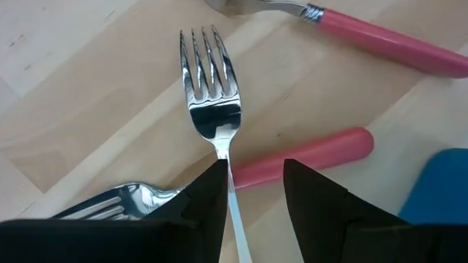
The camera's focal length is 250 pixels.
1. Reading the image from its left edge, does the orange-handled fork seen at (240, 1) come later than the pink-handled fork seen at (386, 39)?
no
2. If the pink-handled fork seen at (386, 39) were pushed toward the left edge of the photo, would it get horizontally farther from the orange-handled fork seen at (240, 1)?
no
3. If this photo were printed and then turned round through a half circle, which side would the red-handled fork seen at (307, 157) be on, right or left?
left
